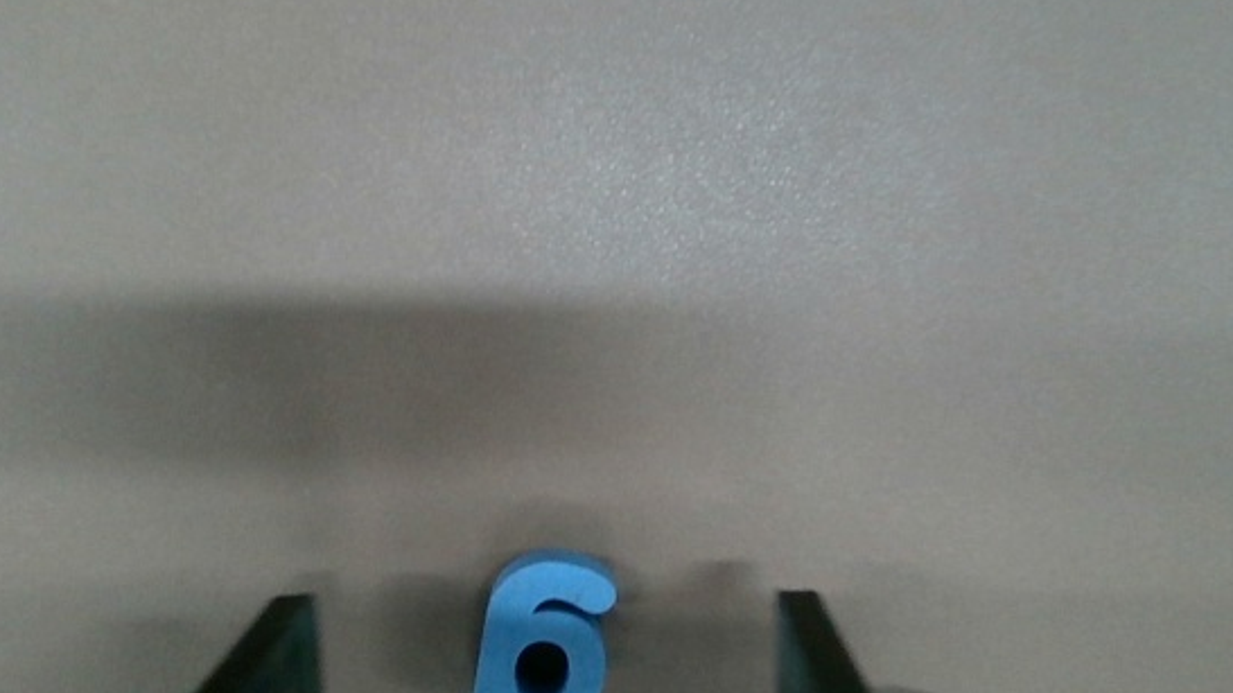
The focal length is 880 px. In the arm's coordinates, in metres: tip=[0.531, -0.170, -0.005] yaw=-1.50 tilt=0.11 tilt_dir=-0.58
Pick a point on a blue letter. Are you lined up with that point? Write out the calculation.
Blue letter: at (543, 646)
Where the gripper would land: (547, 617)
Error right in the picture ≈ -0.001 m
Error up in the picture ≈ -0.005 m
Picture right, in the arm's axes = (cos(yaw), sin(yaw)) = (cos(-1.50), sin(-1.50)) = (0.071, -0.997)
Picture up, in the arm's axes = (-sin(yaw), cos(yaw)) = (0.997, 0.071)
Move = error right · picture right + error up · picture up = -0.001 · (0.071, -0.997) + (-0.005) · (0.997, 0.071) = (-0.005, 0.001) m
New position = tip + move = (0.531, -0.170) + (-0.005, 0.001) = (0.526, -0.169) m
Distance to move = √((-0.005)² + 0.001²) = 0.005 m
Lined up (within 0.02 m)? 0.005 < 0.02, so yes
